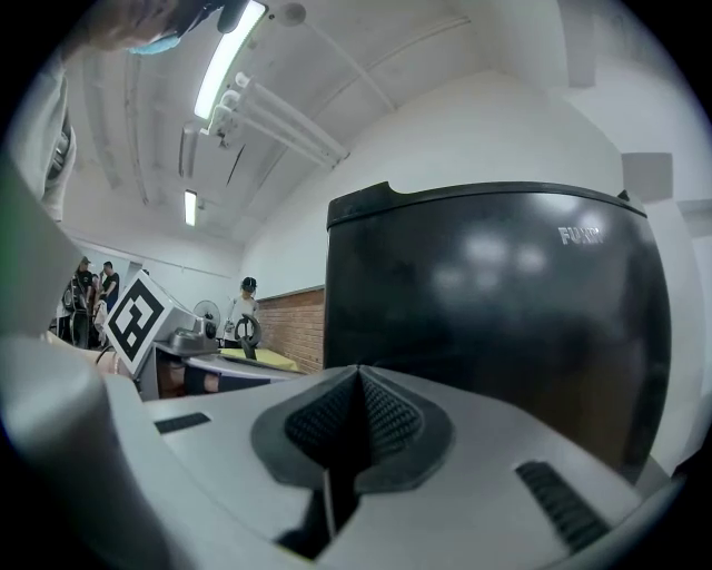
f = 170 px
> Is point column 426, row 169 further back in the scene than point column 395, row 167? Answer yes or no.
no
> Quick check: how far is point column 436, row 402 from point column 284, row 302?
228.2 cm
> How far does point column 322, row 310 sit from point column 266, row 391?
152.1 cm
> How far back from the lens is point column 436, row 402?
6.0 cm
